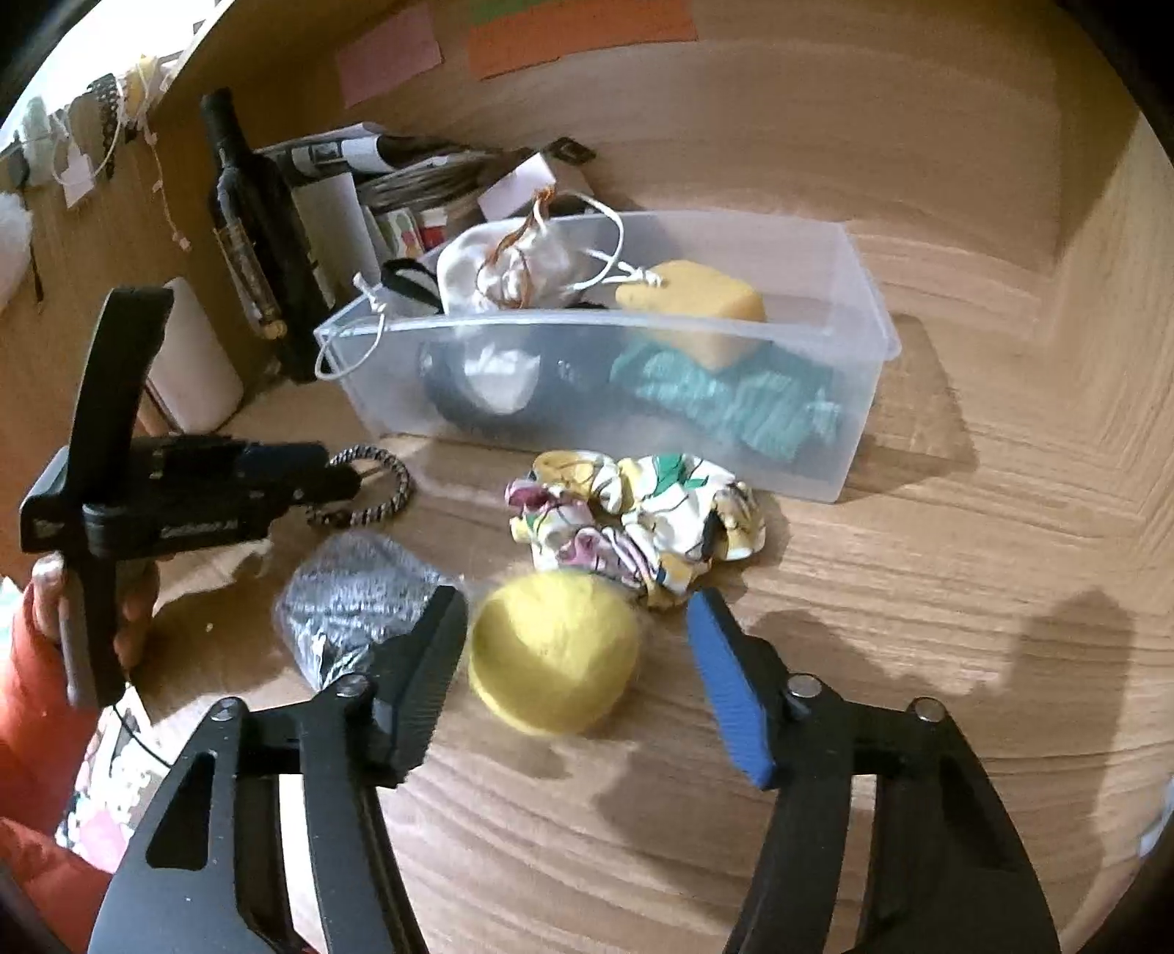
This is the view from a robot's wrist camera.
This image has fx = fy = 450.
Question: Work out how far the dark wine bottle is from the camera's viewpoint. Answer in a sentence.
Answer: It's 24.0 centimeters away.

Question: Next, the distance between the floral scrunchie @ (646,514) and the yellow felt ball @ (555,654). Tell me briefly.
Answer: About 6.1 centimeters, straight-line.

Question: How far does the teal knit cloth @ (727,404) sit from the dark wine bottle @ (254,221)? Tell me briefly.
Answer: About 36.3 centimeters.

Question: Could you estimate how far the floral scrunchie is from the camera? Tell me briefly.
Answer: About 14.9 centimeters.

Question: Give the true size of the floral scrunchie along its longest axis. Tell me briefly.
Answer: 8.9 centimeters, roughly.

